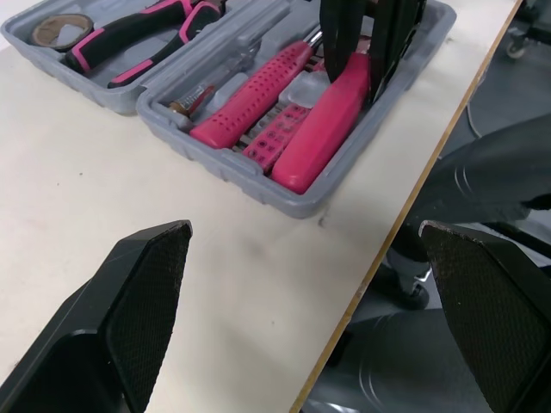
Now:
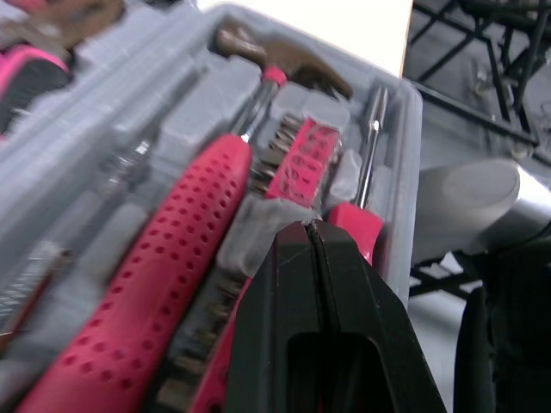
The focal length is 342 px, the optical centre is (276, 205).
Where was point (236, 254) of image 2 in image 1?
[288, 93]
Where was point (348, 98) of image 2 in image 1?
hidden
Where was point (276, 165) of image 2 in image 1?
[322, 57]
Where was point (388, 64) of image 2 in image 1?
out of view
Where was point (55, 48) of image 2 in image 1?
[216, 2]
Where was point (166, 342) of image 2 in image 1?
[247, 122]
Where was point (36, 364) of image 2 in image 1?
[196, 124]
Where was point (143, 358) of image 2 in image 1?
[236, 123]
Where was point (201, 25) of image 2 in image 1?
out of view
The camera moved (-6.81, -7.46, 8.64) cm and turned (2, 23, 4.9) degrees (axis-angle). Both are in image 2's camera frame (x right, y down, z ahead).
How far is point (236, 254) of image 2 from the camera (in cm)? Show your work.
Match in image 1: (288, 93)
Lens distortion: small
Without the rotation = (288, 93) rotated by (-2, -23, -4.9) degrees = (135, 104)
Shift in y = 104 - 254 = -150 px
Pixels from centre = 104 - 205 = -101 px
Depth = (focal length * move down - pixels from centre * move ahead) / shift = (342 * (-7.46) - (-101) * 8.64) / (-150) = (-2551.32 - (-872.64)) / (-150) = -1678.68 / (-150) = 11.2 cm
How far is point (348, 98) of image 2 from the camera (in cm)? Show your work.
Match in image 1: hidden, so can't triangulate
Depth by eye: about 18.5 cm
